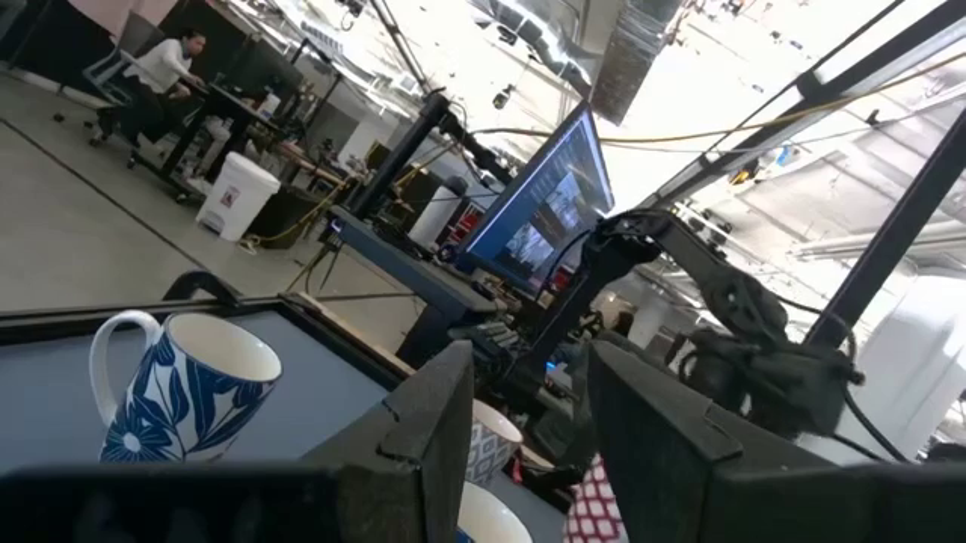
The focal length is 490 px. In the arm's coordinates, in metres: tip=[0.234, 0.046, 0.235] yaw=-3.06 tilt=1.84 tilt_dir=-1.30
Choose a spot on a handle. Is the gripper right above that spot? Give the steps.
Handle: at (98, 379)
Spot straight below the gripper: below the image
Gap right in the image ≈ -0.188 m
Gap up in the image ≈ 0.196 m
Image right, in the arm's axes = (cos(yaw), sin(yaw)) = (cos(-3.06), sin(-3.06)) = (-0.997, -0.082)
Image up, in the arm's axes = (-sin(yaw), cos(yaw)) = (0.082, -0.997)
Move = gap right × image right + gap up × image up = -0.188 × (-0.997, -0.082) + 0.196 × (0.082, -0.997) = (0.204, -0.180) m
New position = tip + move = (0.234, 0.046) + (0.204, -0.180) = (0.438, -0.134) m
Length of the move = √(0.204² + (-0.180)²) = 0.272 m
Lined up (within 0.02 m)? 0.272 ≥ 0.02, so no
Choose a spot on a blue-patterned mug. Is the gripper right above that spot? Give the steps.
Blue-patterned mug: at (209, 368)
Spot straight below the gripper: below the image
Gap right in the image ≈ -0.123 m
Gap up in the image ≈ 0.174 m
Image right, in the arm's axes = (cos(yaw), sin(yaw)) = (cos(-3.06), sin(-3.06)) = (-0.997, -0.082)
Image up, in the arm's axes = (-sin(yaw), cos(yaw)) = (0.082, -0.997)
Move = gap right × image right + gap up × image up = -0.123 × (-0.997, -0.082) + 0.174 × (0.082, -0.997) = (0.137, -0.163) m
New position = tip + move = (0.234, 0.046) + (0.137, -0.163) = (0.371, -0.117) m
Length of the move = √(0.137² + (-0.163)²) = 0.213 m
Lined up (within 0.02 m)? 0.213 ≥ 0.02, so no
